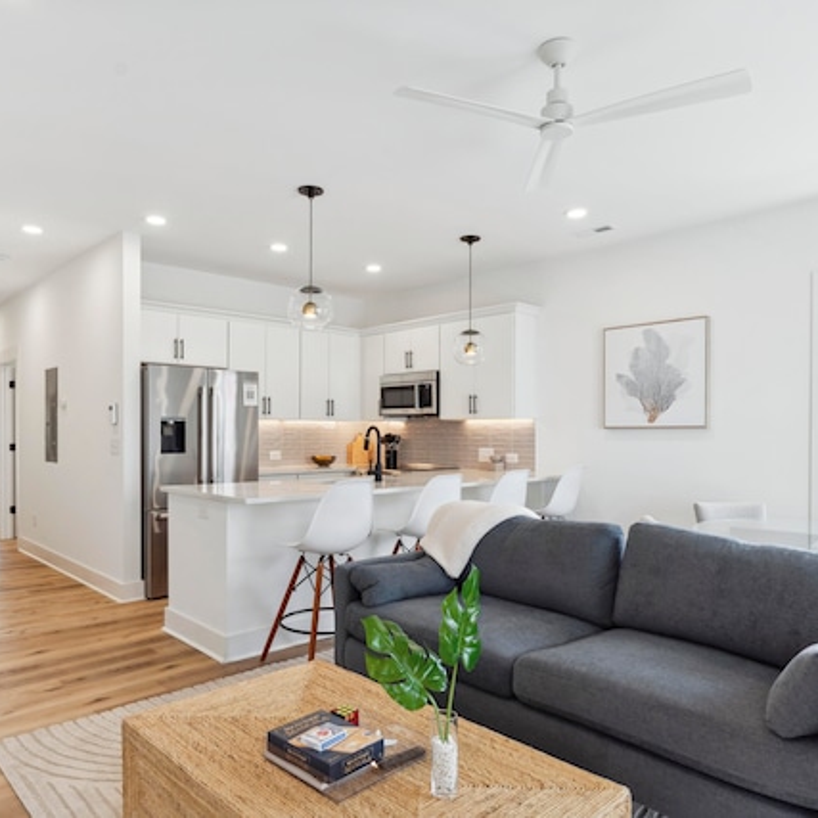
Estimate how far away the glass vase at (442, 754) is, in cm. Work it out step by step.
Opposite edges: (444, 712), (444, 798)
Real span ≈ 19.2 cm
Apparent span = 798 − 712 = 86 px
Focal length ≈ 680 px
Distance from the camera = focal length × real span / apparent span = 680 × 19.2 / 86 = 151.8 cm
